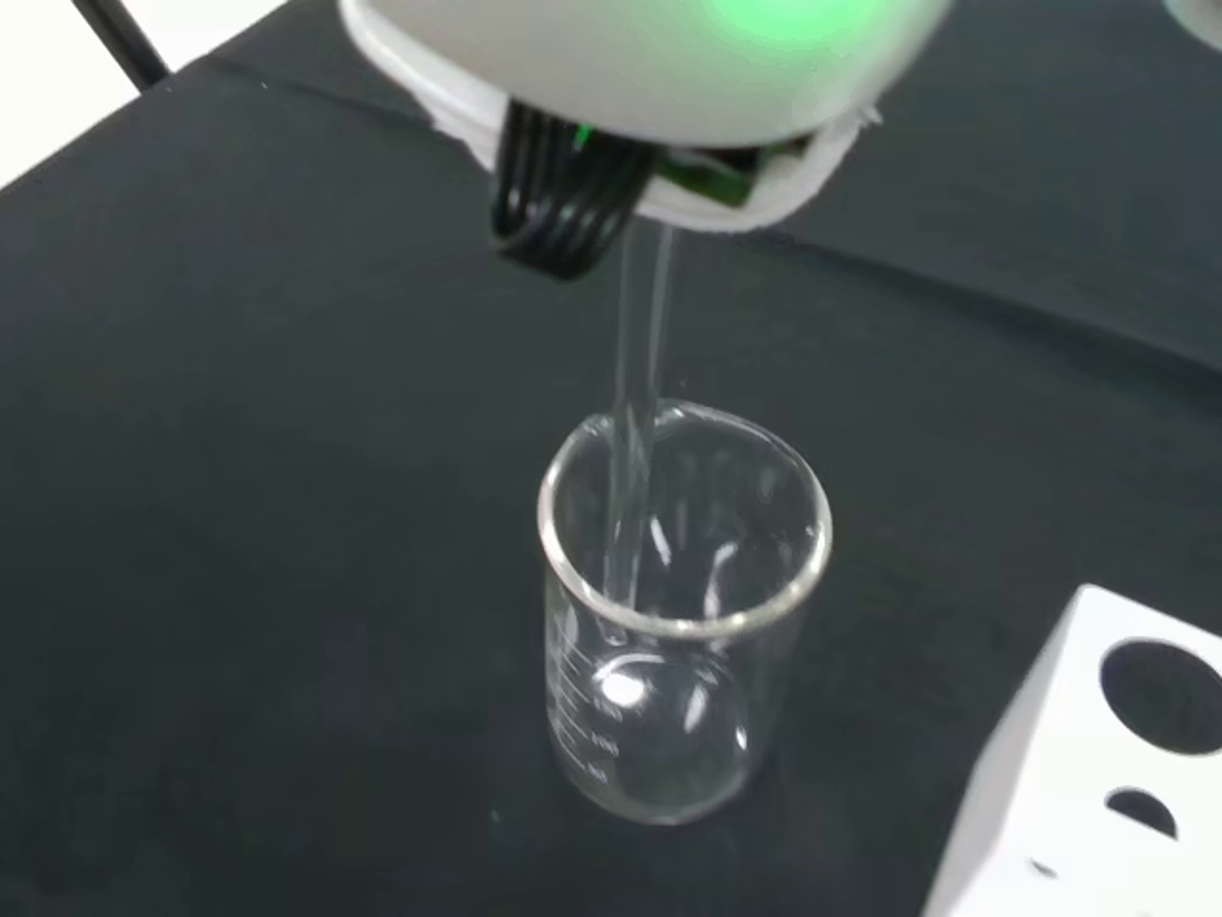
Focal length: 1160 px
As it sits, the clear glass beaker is 9.8 centimeters tall.
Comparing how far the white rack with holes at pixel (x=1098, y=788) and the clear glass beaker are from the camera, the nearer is the white rack with holes.
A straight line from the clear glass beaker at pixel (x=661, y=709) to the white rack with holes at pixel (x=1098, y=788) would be 9.5 centimeters long.
